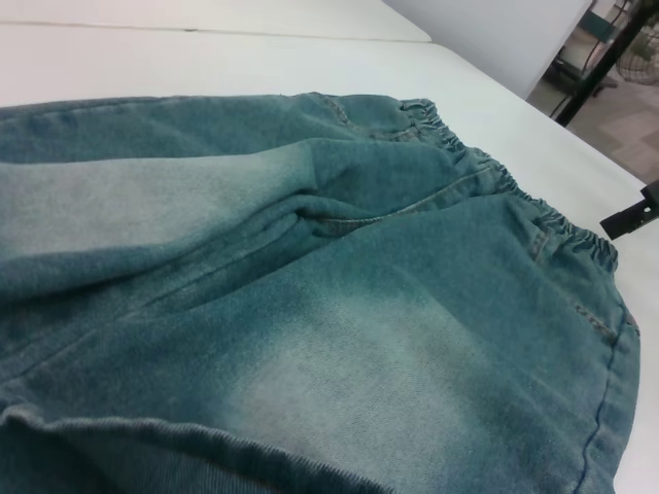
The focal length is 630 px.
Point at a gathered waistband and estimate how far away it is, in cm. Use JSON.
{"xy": [484, 165], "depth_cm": 51.1}
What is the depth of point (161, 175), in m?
0.310
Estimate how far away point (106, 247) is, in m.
0.261
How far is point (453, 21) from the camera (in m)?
0.943
